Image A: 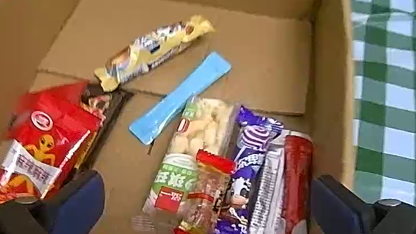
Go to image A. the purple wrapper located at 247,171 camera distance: 30 centimeters
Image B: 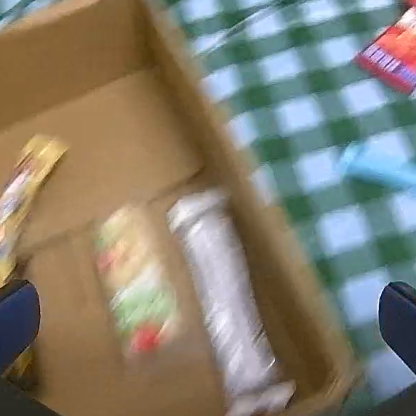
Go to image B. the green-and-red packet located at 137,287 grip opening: 5 centimeters
